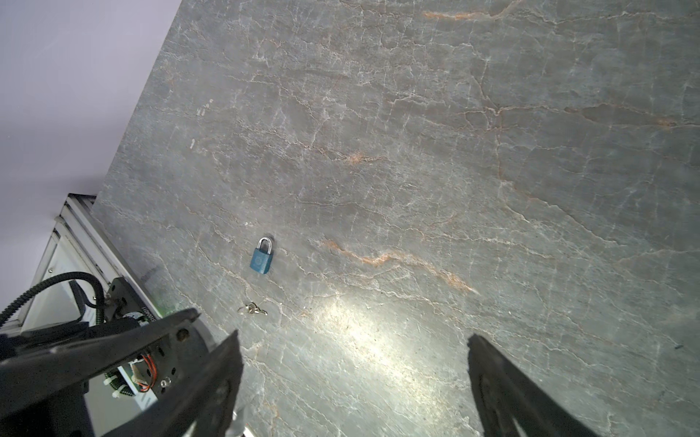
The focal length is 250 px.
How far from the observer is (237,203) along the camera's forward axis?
347 mm

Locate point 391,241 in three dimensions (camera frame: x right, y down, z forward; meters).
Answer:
(0.041, 0.032, 0.271)

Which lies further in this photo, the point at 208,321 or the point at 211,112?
the point at 211,112

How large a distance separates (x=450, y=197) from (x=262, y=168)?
244mm

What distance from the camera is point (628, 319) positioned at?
20.2 centimetres

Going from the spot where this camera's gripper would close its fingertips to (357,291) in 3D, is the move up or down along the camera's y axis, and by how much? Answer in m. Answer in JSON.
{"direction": "down", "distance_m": 0.036}

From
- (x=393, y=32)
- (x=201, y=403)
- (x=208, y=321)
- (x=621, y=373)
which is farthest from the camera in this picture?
(x=208, y=321)

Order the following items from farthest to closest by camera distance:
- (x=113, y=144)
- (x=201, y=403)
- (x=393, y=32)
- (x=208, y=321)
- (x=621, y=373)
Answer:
(x=113, y=144) > (x=208, y=321) > (x=393, y=32) > (x=621, y=373) > (x=201, y=403)

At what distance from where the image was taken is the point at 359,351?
0.275 metres

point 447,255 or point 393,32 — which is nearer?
point 447,255

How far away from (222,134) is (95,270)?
353 millimetres

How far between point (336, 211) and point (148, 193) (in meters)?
0.347

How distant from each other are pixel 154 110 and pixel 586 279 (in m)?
0.623

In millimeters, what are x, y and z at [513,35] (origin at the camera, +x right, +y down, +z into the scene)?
(158, -164, 244)

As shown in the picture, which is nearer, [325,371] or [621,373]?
[621,373]

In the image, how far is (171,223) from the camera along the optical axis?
39.0 centimetres

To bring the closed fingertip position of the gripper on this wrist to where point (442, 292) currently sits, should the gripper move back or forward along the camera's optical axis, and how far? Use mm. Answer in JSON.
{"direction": "forward", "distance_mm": 156}

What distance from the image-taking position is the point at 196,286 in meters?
0.362

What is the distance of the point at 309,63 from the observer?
12.66 inches

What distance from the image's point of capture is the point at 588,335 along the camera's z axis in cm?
21.0

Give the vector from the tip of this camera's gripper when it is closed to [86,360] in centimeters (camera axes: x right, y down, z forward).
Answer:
(-10.9, 0.7, 0.6)

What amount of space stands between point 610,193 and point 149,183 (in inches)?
23.72

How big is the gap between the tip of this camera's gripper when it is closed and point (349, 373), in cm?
22.0

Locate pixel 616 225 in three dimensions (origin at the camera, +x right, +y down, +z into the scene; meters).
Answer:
(0.223, 0.012, 0.209)

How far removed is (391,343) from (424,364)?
36 mm

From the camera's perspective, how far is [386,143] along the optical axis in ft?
0.918

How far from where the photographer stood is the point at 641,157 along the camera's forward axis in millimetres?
206
